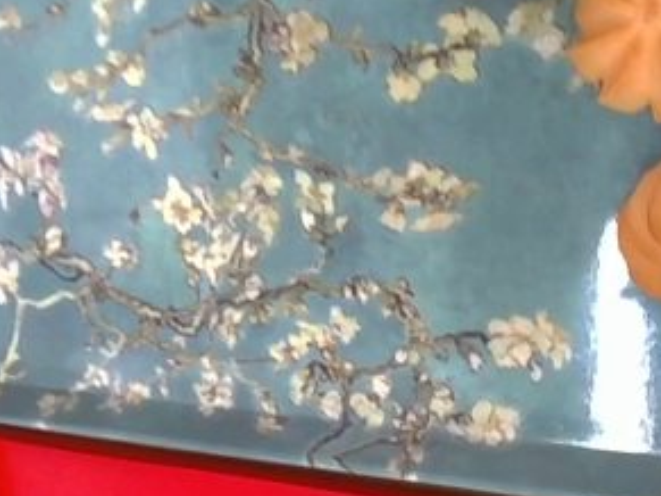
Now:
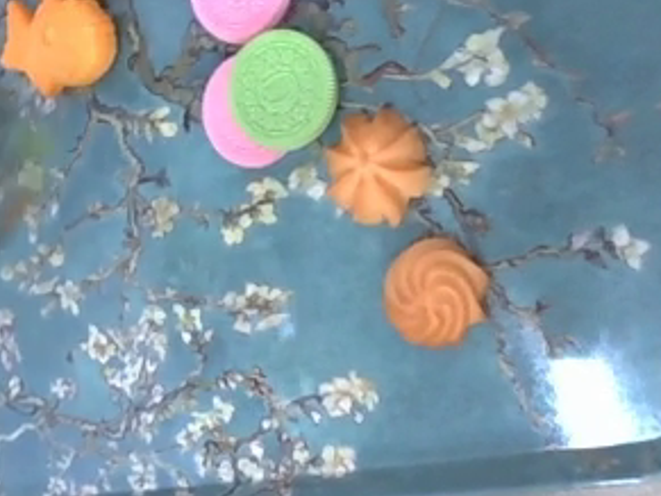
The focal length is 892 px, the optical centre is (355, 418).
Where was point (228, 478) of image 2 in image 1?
[333, 414]
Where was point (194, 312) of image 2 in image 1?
[325, 188]
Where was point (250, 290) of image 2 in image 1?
[415, 171]
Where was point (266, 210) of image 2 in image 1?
[463, 59]
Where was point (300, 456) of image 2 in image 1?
[441, 406]
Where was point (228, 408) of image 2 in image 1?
[350, 325]
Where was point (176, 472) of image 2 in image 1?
[261, 392]
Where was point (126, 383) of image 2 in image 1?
[210, 264]
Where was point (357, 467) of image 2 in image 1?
[519, 437]
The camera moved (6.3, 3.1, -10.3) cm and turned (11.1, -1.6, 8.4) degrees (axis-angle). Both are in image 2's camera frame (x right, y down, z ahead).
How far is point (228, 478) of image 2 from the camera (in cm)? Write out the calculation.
In image 1: (333, 414)
Lens distortion: small
Corrected for the turn = (333, 414) rotated by (-11.1, 1.6, -8.4) degrees = (370, 590)
Shift in x = 370 - 228 = 142 px
Pixels from centre = 370 - 355 = 15 px
Depth = (focal length × move right - pixels from centre × move ahead) / shift = (892 × 6.3 - 15 × (-10.3)) / 142 = (5619.6 - (-154.5)) / 142 = 5774.1 / 142 = 40.7 cm
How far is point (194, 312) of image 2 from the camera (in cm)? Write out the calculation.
In image 1: (325, 188)
Lens distortion: small
Corrected for the turn = (325, 188) rotated by (-11.1, 1.6, -8.4) degrees = (331, 370)
Shift in x = 331 - 194 = 137 px
Pixels from centre = 331 - 355 = -24 px
Depth = (focal length × move right - pixels from centre × move ahead) / shift = (892 × 6.3 - (-24) × (-10.3)) / 137 = (5619.6 - 247.2) / 137 = 5372.4 / 137 = 39.2 cm
